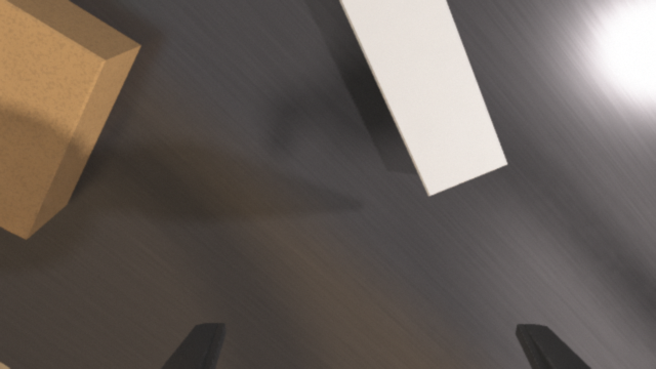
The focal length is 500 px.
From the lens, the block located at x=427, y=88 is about 17.5 centimeters away.
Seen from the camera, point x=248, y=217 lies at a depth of 22.5 centimeters.
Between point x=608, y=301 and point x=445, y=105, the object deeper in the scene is point x=608, y=301.
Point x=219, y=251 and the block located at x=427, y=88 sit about 12.3 centimeters from each other.
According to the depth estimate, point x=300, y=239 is 22.8 centimeters from the camera.
